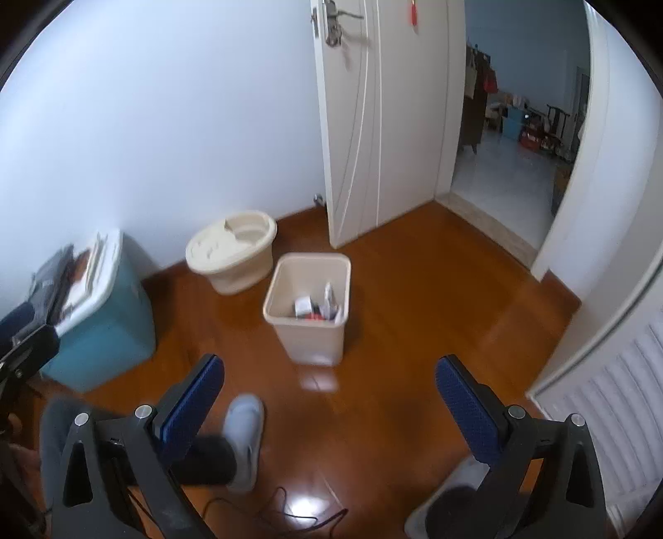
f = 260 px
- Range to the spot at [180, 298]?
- 102.0 centimetres
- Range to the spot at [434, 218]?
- 133.2 centimetres
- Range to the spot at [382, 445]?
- 60.2 centimetres
